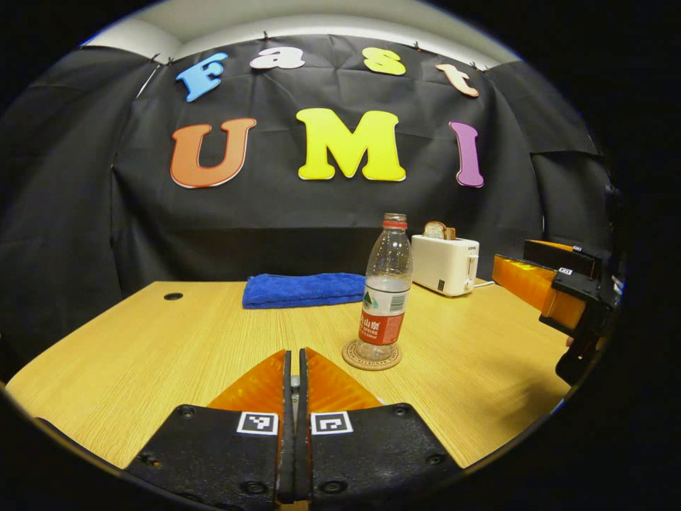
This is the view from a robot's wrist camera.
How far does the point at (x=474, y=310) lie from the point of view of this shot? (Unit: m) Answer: The estimated depth of the point at (x=474, y=310) from the camera is 0.455 meters.
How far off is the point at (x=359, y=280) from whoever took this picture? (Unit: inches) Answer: The z-distance from the camera to the point at (x=359, y=280) is 23.1 inches.
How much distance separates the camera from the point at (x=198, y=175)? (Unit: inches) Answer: The estimated depth of the point at (x=198, y=175) from the camera is 22.3 inches.
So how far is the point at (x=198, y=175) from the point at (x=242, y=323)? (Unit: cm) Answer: distance from the point at (x=198, y=175) to the point at (x=242, y=323) is roughly 54.3 centimeters
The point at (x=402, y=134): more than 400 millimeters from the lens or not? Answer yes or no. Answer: Yes
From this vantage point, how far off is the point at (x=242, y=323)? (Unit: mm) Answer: The range from the camera to the point at (x=242, y=323) is 370 millimeters.
